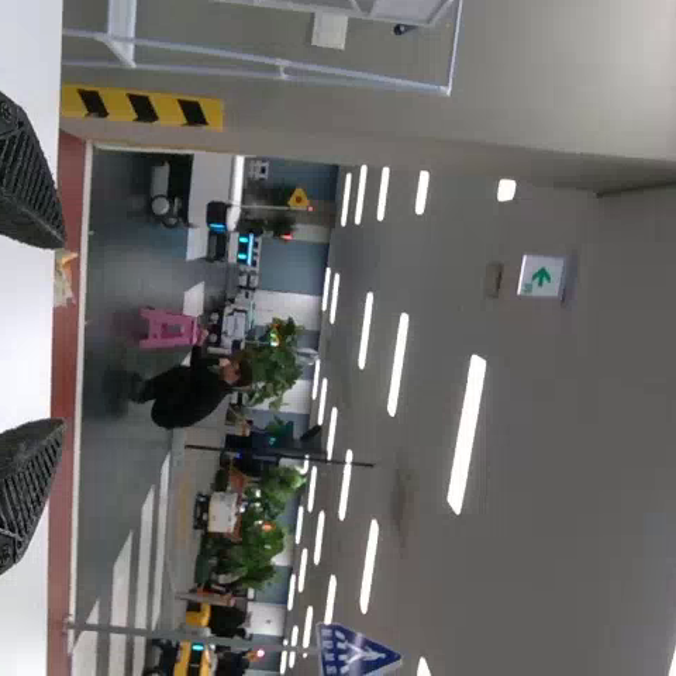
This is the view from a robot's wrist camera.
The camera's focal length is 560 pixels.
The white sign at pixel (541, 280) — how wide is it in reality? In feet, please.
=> 0.8
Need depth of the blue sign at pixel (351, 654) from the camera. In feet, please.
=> 10.7
